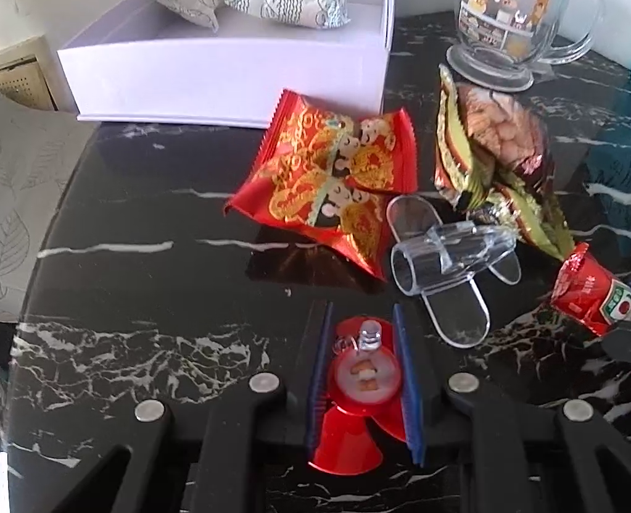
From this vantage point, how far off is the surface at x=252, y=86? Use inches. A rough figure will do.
Maybe 8 inches.
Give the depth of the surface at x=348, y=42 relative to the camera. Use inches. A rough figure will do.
It's roughly 11 inches from the lens.
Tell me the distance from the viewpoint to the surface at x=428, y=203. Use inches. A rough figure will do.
The depth is 7 inches.
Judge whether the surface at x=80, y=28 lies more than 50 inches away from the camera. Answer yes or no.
no
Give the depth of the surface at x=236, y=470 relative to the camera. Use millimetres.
Depth: 59 millimetres.
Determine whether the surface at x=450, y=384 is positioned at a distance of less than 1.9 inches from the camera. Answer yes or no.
no
